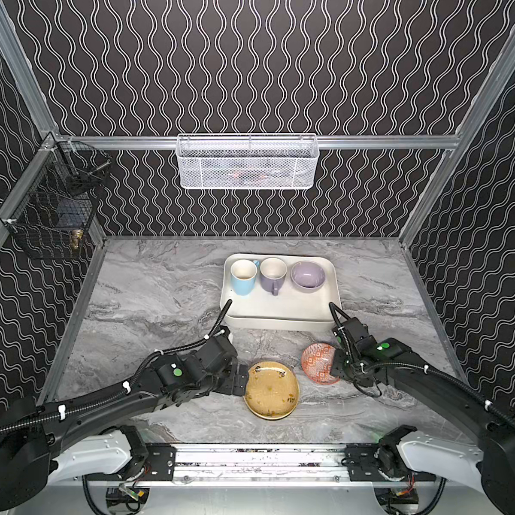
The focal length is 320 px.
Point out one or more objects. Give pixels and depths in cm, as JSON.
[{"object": "purple ceramic mug", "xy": [273, 269], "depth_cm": 108.4}]
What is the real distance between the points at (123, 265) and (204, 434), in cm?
64.3
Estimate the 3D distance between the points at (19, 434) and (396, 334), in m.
0.96
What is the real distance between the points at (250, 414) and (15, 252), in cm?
71.5
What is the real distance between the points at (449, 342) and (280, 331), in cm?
54.1
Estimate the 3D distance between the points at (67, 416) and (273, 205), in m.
0.92
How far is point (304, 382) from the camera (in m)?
0.88
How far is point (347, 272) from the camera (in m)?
1.13
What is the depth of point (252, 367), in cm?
86.7
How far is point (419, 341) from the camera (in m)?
0.96
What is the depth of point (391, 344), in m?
0.62
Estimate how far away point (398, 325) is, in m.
1.00
